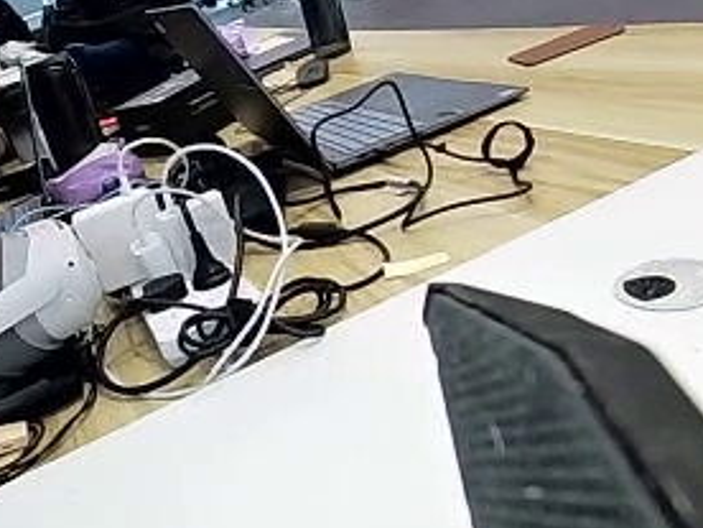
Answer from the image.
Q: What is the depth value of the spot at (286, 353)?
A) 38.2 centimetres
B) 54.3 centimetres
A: B
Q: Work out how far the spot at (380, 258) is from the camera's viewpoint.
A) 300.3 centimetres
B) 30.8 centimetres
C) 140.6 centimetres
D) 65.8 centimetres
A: D
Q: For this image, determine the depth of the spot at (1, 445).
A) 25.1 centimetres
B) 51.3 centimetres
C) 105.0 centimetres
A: B
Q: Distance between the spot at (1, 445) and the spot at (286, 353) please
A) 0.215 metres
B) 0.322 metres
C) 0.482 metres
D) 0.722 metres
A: A
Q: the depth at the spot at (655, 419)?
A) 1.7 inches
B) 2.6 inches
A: B
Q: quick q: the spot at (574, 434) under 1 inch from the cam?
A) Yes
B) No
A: B
